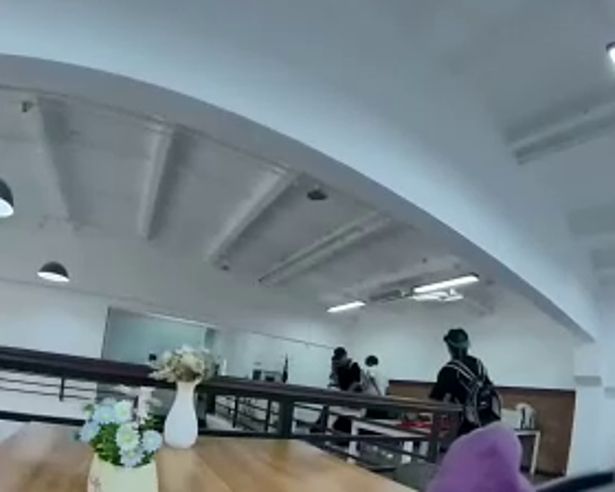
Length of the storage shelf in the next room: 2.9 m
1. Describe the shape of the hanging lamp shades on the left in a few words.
Dome-shaped, like upturned bowls
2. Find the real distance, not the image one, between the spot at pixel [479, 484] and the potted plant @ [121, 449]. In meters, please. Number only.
0.444
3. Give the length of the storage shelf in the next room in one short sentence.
The storage shelf in the next room is 2.9 m long.
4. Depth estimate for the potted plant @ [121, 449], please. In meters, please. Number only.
0.357
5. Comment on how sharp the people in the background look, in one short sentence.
The people in the background look soft and lack fine detail.
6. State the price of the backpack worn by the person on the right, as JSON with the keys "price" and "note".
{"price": null, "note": "The backpack's price can't be told from the photo."}
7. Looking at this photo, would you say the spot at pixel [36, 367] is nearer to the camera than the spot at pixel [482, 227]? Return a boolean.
true
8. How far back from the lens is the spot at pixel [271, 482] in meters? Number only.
0.622
